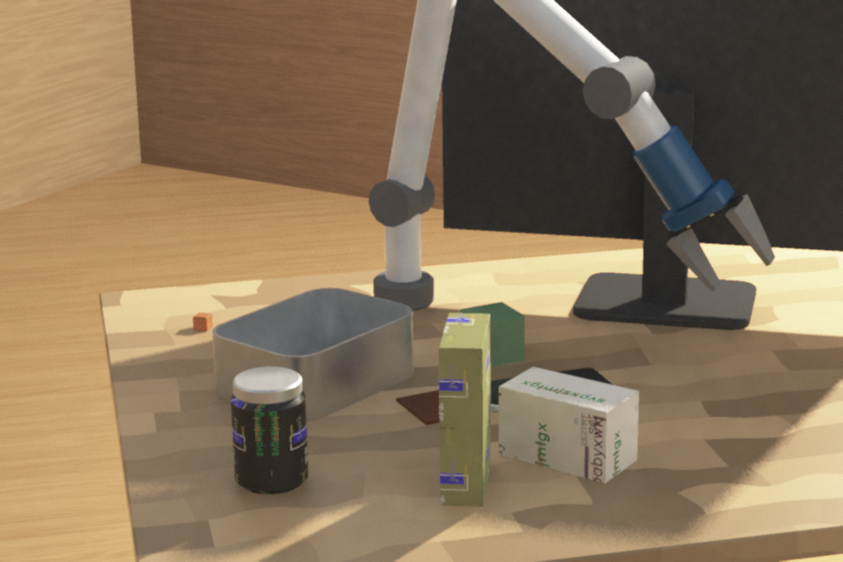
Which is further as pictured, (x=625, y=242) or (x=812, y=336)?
(x=625, y=242)

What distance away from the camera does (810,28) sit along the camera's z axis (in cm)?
208.7

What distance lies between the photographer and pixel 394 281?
2232 mm

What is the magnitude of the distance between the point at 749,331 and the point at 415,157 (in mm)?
461

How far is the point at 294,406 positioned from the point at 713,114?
28.86 inches

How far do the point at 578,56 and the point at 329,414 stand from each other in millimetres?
487

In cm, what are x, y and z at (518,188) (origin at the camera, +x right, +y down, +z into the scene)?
(12.4, -11.8, 223.9)

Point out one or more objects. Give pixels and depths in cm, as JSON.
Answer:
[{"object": "block", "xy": [202, 321], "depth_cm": 216.4}, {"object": "bin", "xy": [315, 332], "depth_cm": 209.5}]

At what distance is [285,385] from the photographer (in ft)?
5.572

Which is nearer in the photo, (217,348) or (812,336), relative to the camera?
(217,348)

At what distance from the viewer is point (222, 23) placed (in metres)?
5.409

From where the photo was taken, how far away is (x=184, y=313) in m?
2.235

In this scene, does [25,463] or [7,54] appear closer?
[25,463]

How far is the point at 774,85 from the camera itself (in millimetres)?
2118

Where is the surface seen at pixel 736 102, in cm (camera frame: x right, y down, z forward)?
(38.3, -21.8, 213.6)

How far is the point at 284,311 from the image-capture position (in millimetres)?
2046

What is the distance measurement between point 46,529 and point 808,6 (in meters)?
1.791

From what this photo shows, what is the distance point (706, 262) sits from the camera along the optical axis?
6.650 feet
